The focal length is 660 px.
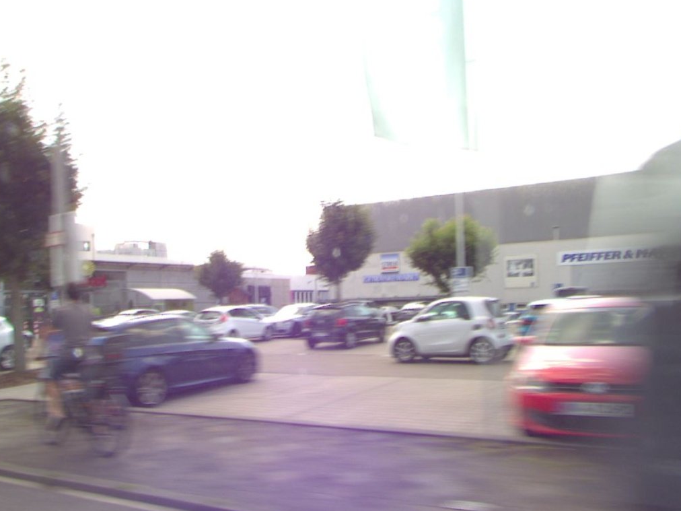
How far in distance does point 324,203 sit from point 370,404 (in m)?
19.2

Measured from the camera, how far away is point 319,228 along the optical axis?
27889 mm

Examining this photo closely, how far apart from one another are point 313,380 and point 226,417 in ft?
15.0

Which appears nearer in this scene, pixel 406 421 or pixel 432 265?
pixel 406 421

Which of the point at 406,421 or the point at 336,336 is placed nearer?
the point at 406,421

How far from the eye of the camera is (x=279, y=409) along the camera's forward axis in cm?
959

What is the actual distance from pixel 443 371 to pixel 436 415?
200 inches

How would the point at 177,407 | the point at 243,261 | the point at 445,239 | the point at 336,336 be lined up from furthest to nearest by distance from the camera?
the point at 243,261 → the point at 445,239 → the point at 336,336 → the point at 177,407

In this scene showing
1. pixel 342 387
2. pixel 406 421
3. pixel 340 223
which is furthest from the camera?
pixel 340 223

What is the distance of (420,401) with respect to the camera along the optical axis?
9.99 m

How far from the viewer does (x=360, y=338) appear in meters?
22.6

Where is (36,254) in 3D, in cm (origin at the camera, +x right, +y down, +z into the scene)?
(-714, -2, 1492)

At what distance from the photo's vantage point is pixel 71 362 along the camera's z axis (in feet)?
23.0

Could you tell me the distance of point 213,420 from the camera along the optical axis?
8.34 metres

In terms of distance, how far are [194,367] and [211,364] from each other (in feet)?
1.66

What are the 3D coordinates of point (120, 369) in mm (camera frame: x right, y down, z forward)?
(-2355, 1160, 6793)

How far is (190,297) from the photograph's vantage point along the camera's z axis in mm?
49186

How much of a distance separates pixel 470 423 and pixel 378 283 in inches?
2414

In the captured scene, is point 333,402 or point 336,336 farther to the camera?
point 336,336

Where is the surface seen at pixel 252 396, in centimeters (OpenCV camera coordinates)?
(-149, 229, 1088)

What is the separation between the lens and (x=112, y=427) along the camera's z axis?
6839 mm

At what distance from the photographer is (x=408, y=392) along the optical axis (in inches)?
433

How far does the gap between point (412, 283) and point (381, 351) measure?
156ft
